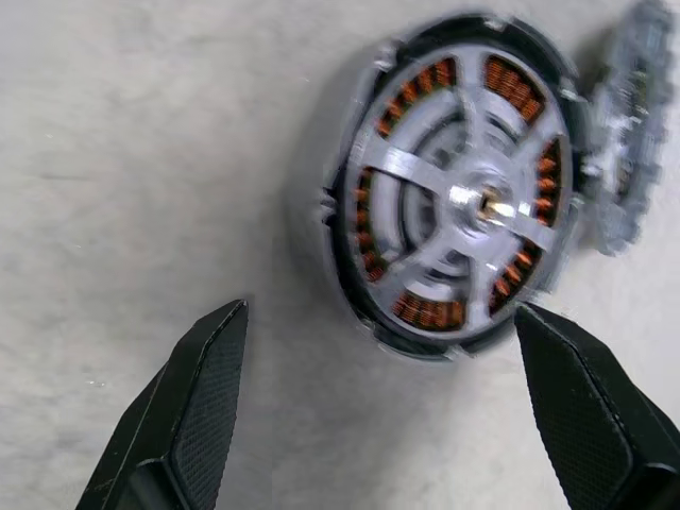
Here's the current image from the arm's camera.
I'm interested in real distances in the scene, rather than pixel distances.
Report the point-to-point distance between the spot at column 164, row 236 and the spot at column 491, row 106.
82 millimetres.
does the spot at column 31, row 296 sit closer to the lens than the spot at column 259, row 395 does
Yes or no?
Yes.
At what distance from the camera does the spot at column 447, row 326 appear?
110 millimetres.
Please tell me the depth of the spot at column 491, row 106 as seen from the camera.
100 millimetres.
Looking at this photo, what's the depth of the spot at column 164, row 236?
93 millimetres.
